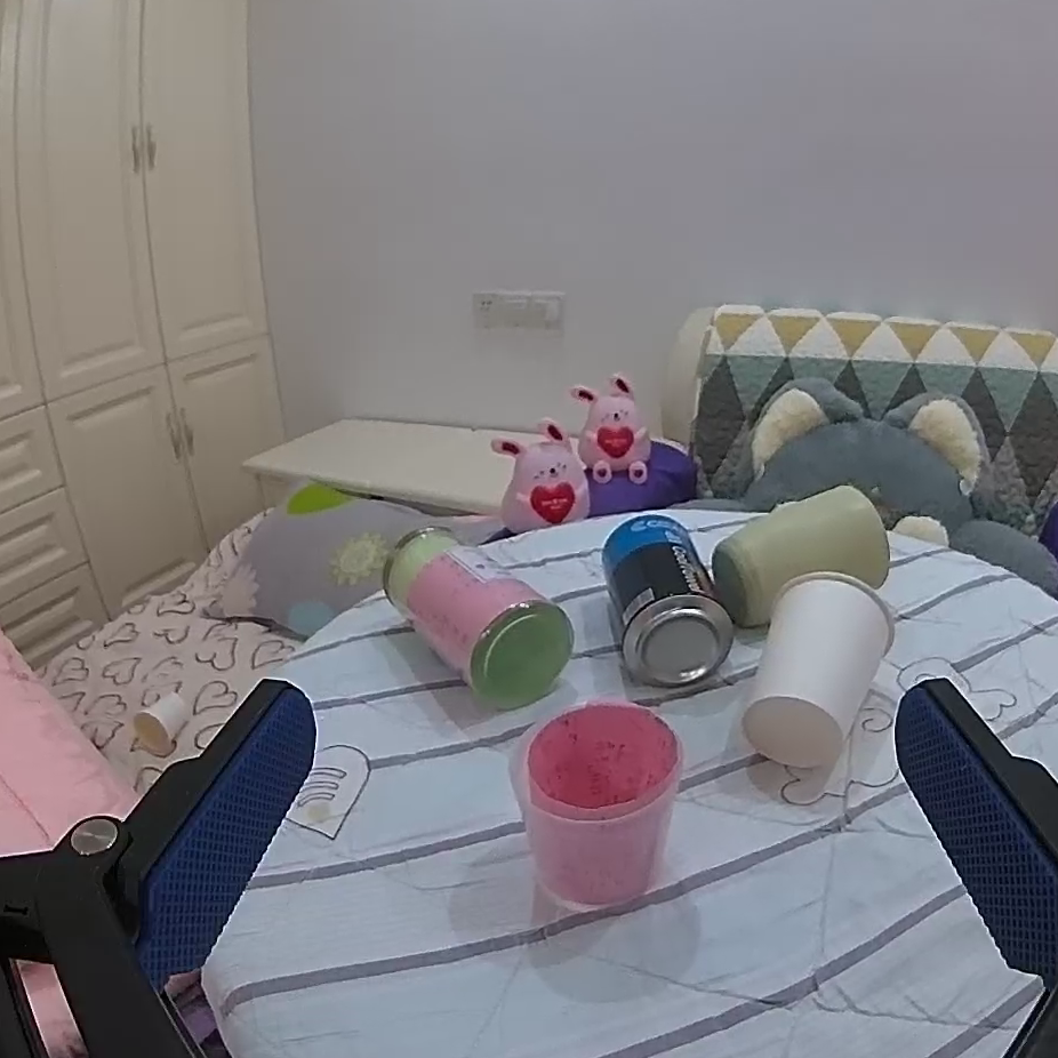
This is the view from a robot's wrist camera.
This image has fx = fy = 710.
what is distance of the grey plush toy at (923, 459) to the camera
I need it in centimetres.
97.2 cm
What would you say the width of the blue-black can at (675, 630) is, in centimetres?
6.0 cm
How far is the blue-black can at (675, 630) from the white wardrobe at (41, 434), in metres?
1.796 m
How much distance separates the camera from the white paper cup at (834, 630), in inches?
13.6 in
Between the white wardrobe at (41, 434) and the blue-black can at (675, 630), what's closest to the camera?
the blue-black can
